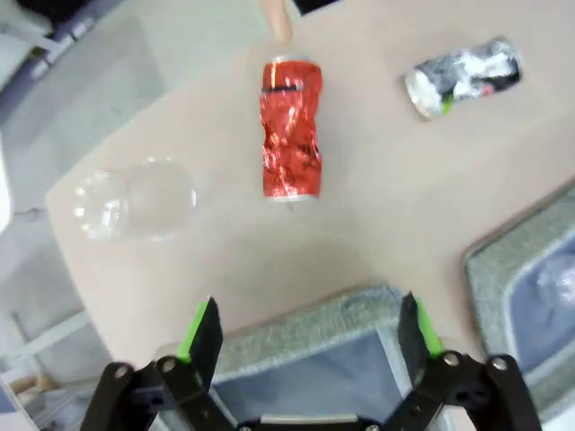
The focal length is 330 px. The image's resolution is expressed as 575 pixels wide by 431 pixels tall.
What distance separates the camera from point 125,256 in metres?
0.357

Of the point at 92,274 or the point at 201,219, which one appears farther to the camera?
the point at 92,274

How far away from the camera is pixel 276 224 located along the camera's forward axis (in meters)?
0.325

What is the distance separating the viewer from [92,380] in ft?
4.824

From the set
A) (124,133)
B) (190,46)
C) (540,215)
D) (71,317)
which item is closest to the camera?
(540,215)

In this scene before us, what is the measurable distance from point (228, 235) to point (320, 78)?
0.180 m

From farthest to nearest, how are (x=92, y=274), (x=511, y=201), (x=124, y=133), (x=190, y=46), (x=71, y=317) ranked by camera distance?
(x=71, y=317) → (x=190, y=46) → (x=92, y=274) → (x=124, y=133) → (x=511, y=201)

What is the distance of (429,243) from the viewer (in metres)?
0.303

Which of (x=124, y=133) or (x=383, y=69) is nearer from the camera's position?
(x=383, y=69)

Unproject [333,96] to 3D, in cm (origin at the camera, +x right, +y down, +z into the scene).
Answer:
(4.1, -12.1, 30.0)

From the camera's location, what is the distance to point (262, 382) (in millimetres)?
344

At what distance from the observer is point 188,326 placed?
1.168 ft

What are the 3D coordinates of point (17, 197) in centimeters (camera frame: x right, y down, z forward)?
(-164.6, -13.9, 145.5)

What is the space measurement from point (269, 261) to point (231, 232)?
0.162 ft

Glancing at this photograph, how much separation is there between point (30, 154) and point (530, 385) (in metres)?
2.177

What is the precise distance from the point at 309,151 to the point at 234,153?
0.084m

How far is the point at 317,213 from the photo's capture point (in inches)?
12.48

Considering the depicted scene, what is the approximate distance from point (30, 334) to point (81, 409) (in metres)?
0.854

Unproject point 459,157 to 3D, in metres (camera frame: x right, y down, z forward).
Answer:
(0.165, -0.063, 0.288)

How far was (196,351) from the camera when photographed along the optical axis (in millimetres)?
108

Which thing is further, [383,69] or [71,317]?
[71,317]

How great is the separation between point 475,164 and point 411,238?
101 mm

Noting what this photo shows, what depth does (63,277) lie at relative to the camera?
143.5 cm
